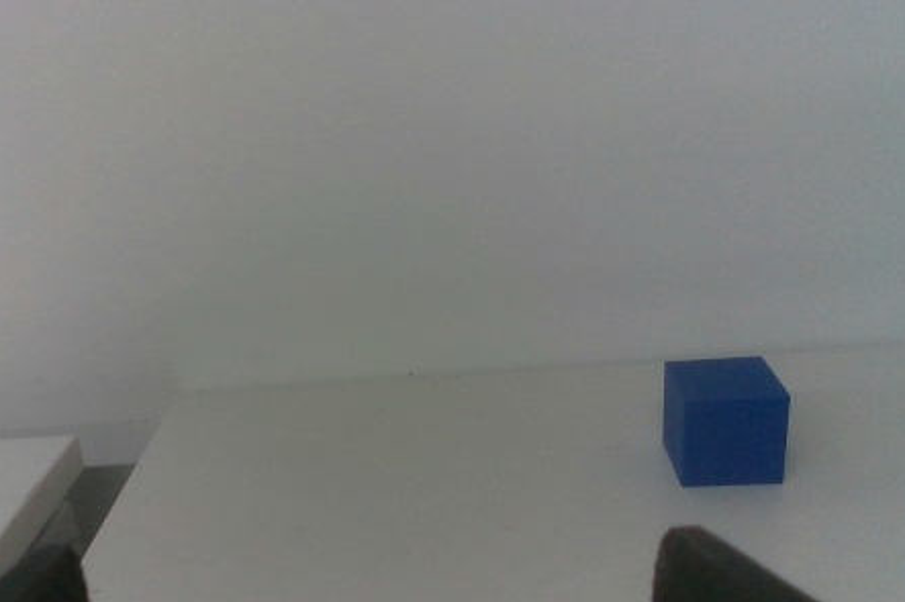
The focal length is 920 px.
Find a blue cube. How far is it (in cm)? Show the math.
Location: (724, 394)
Edge pixels: (727, 360), (727, 484)
Span in the image = 484 - 360 = 124 px
Physical span ~ 6.8 cm
Distance from the camera = focal length * physical span / span in the image = 920 * 6.8 / 124 = 50.5 cm
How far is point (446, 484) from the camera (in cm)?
51.4
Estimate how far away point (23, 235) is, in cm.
63.0
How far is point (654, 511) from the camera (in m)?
0.468
